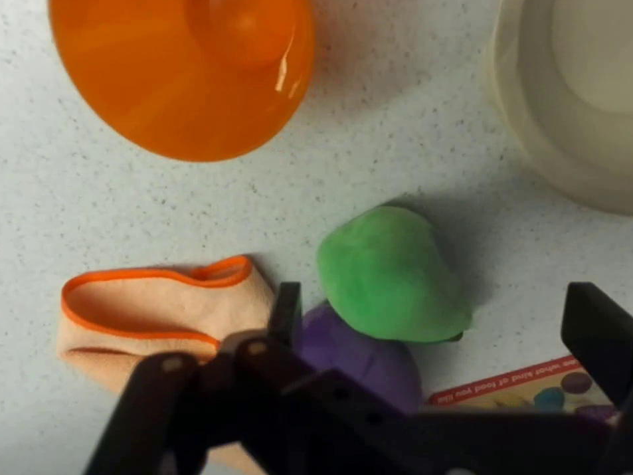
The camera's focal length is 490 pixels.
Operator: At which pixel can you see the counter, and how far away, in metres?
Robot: 28,218, 0.276 m
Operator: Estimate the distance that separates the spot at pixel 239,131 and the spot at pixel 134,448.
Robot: 0.110 m
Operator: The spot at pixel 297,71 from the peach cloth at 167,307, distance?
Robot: 0.184 m
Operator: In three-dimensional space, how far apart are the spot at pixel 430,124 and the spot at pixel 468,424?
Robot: 0.166 m
